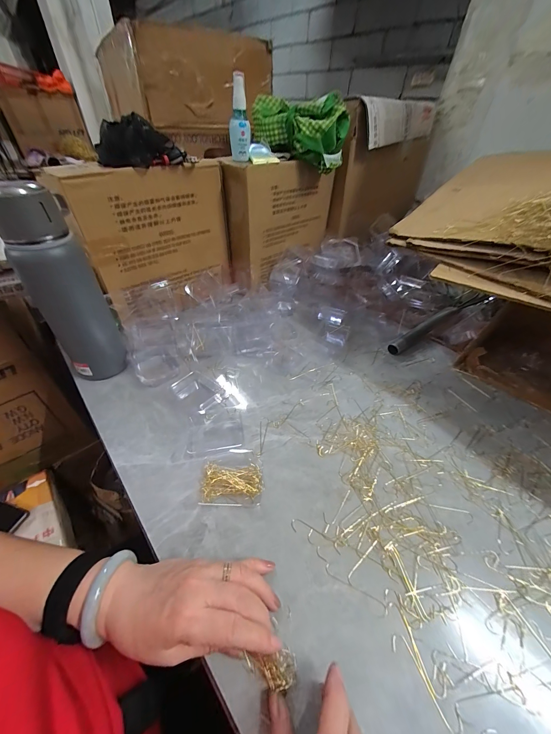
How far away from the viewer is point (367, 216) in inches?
31.55

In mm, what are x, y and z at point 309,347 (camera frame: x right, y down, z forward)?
(69, -39, 546)

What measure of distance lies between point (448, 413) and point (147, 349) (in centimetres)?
52.4

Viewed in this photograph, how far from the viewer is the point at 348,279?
0.678 meters

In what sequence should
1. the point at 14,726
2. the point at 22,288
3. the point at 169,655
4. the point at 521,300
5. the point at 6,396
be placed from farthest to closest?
1. the point at 6,396
2. the point at 22,288
3. the point at 521,300
4. the point at 169,655
5. the point at 14,726

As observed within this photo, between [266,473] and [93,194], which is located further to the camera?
[93,194]

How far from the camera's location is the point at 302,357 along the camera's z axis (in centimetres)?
52.4

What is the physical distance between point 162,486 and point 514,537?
0.416 meters

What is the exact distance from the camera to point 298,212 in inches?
25.82

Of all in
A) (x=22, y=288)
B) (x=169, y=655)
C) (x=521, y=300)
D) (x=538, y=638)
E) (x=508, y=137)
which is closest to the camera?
(x=169, y=655)

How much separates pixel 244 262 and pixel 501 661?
68.2 centimetres

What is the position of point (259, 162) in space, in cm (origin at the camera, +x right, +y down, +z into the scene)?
(-3.1, -40.8, 54.3)

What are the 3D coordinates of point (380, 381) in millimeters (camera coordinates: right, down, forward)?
(188, 27, 487)

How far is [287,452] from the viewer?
1.239 ft

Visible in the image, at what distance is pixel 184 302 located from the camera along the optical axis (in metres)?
0.605

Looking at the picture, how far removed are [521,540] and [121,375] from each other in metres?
0.597

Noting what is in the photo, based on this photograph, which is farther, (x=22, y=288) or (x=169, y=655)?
(x=22, y=288)

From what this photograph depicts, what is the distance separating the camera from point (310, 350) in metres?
0.540

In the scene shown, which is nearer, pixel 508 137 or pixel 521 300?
pixel 521 300

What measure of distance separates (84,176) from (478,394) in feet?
2.386

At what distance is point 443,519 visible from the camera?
1.044 ft

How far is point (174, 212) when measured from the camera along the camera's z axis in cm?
51.6

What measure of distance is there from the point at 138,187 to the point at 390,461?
58.0 centimetres
